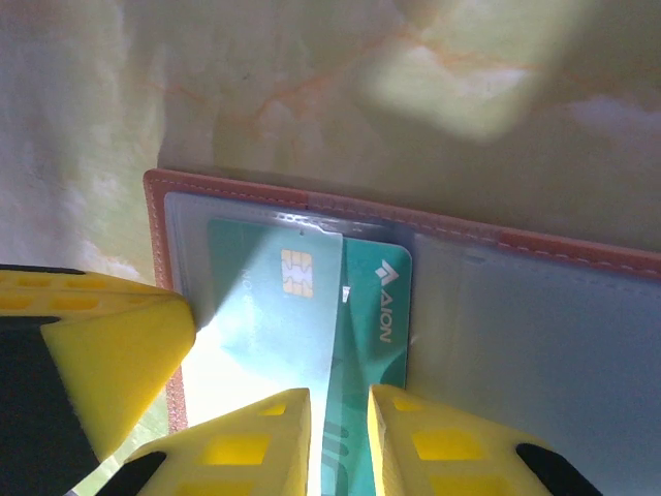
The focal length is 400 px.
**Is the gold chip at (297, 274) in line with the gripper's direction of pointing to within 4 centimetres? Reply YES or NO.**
YES.

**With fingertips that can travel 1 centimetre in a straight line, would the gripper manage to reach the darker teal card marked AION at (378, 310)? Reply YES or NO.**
NO.

